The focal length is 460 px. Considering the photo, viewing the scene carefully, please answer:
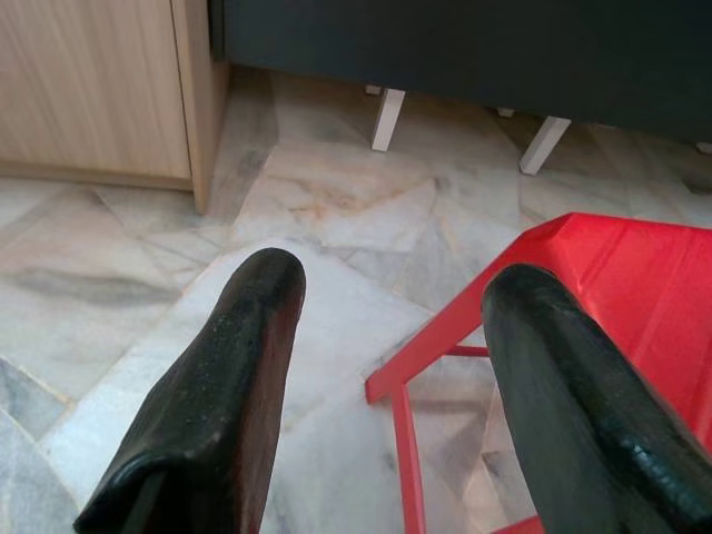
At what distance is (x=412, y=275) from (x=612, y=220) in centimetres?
52.1

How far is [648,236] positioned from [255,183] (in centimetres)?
74.5

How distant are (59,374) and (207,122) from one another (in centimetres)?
46.5

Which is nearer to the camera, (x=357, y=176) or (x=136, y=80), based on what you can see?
(x=136, y=80)

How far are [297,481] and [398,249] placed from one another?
47.7cm

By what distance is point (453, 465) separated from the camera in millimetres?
683

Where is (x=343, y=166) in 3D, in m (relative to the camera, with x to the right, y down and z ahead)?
(-0.033, -0.230, 1.036)

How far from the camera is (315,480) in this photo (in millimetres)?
628

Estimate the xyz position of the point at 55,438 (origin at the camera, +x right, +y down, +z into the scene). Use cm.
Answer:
(-39.9, 22.8, 59.1)

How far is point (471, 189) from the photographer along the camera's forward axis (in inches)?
42.79

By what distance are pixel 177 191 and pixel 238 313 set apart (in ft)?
2.910

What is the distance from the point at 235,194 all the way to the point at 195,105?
0.252 metres

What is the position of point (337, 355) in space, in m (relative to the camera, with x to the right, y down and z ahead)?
(-0.033, 0.148, 0.750)

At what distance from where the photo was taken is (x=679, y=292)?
33.9 cm

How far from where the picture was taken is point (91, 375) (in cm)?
64.8

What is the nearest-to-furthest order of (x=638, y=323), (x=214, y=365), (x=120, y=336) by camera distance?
(x=214, y=365) < (x=638, y=323) < (x=120, y=336)

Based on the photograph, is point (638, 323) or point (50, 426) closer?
point (638, 323)

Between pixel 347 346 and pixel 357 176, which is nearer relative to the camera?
pixel 347 346

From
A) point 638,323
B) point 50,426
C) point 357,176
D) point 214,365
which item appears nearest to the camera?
point 214,365

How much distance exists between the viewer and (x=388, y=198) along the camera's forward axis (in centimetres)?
100.6

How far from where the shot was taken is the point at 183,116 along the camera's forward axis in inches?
27.01

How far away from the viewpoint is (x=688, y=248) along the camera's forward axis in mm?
376

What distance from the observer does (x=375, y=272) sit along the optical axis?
0.874 meters
